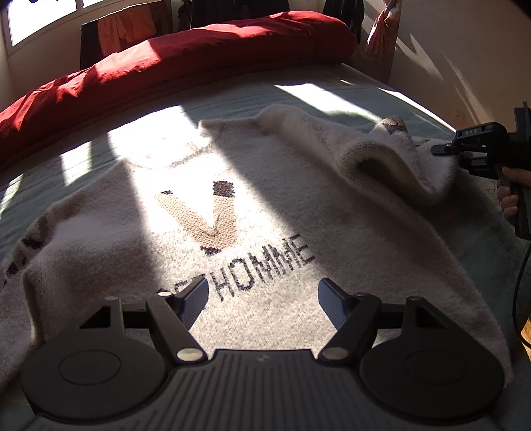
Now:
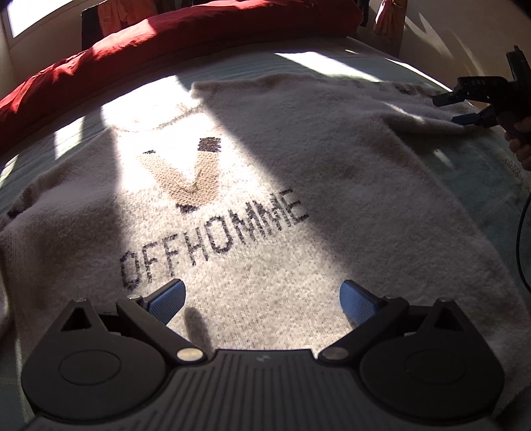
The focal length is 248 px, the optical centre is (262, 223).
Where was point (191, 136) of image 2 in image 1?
[204, 177]
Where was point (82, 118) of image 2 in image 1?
[89, 144]
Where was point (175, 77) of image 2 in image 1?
[180, 108]
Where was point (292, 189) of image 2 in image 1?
[300, 234]
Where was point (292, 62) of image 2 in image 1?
[291, 96]
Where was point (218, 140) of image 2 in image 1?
[231, 185]
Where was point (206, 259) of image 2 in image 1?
[233, 295]
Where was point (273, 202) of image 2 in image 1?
[285, 246]
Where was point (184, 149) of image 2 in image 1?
[200, 192]
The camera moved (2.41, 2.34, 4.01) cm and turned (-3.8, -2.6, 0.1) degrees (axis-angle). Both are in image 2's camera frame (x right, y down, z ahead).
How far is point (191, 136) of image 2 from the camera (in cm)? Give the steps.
Match in image 1: (204, 177)
Lens distortion: too large to triangulate
Depth: about 26.9 cm
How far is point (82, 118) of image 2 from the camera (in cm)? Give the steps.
Match in image 1: (89, 144)
Lens distortion: too large to triangulate
Depth: about 40.3 cm
